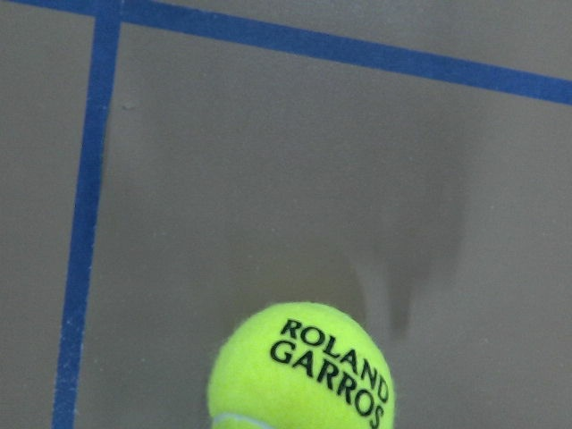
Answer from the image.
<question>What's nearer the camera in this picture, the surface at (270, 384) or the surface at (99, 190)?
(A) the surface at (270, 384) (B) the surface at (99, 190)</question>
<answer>(A)</answer>
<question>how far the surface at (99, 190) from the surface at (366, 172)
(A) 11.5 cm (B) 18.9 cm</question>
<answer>(A)</answer>
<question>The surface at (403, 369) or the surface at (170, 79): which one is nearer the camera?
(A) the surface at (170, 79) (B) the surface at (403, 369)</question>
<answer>(A)</answer>
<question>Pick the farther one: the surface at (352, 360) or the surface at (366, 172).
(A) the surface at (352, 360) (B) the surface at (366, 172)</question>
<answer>(B)</answer>
